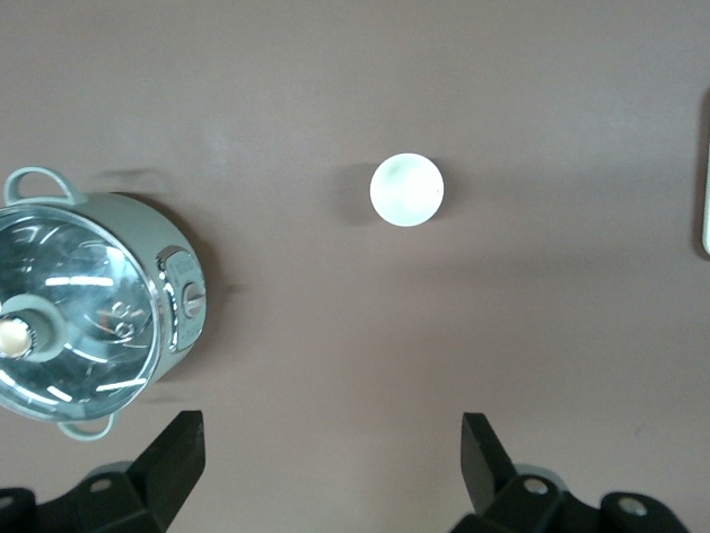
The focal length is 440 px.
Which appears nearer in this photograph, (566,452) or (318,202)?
(318,202)

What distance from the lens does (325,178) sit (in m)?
0.55

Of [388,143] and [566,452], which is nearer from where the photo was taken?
[388,143]

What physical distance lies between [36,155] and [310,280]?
1.254 feet

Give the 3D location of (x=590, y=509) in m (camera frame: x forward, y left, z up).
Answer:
(0.104, -0.057, -0.059)

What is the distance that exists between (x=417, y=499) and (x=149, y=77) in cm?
67.5

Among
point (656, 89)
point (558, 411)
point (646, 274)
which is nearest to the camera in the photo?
point (656, 89)

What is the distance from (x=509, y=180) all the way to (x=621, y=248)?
170 millimetres

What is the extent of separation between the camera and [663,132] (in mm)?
516

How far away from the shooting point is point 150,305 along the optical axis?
45.5cm

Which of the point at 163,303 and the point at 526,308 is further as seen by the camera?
the point at 526,308

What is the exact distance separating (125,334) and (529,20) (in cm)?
60.0

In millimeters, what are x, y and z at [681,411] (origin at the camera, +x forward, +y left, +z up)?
(588, -448, -199)

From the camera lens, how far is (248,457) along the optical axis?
0.64 metres

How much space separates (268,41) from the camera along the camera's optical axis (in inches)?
20.31

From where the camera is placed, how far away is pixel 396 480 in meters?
0.63

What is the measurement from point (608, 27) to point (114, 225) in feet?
1.93

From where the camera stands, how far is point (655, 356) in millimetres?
574

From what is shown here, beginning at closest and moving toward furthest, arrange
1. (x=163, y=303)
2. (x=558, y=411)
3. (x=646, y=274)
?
1. (x=163, y=303)
2. (x=646, y=274)
3. (x=558, y=411)

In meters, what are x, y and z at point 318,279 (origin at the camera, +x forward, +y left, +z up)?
(0.574, 0.047, -0.017)

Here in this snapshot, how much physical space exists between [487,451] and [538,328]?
497mm

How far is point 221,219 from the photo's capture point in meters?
0.56

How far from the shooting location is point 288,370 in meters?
0.60
